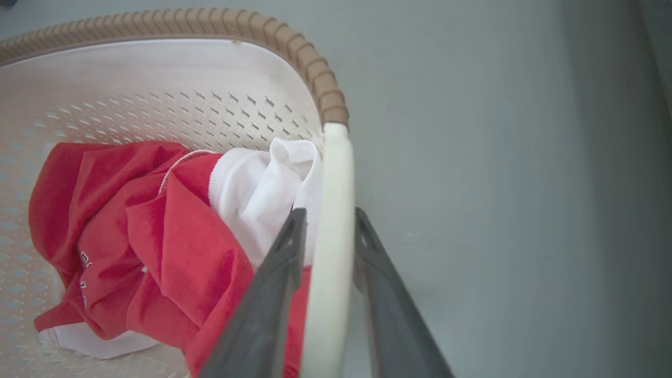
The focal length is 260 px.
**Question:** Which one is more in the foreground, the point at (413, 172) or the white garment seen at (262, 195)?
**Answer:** The white garment seen at (262, 195), by the look of it.

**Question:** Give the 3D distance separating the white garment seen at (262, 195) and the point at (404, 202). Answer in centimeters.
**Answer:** I'd say 10.6 cm.

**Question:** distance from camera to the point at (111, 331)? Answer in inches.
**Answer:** The camera is 6.7 in from the point at (111, 331).

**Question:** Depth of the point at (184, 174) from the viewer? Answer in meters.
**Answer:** The camera is 0.170 m from the point at (184, 174).

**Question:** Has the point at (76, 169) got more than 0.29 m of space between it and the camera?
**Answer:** Nope

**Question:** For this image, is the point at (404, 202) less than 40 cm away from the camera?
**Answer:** Yep

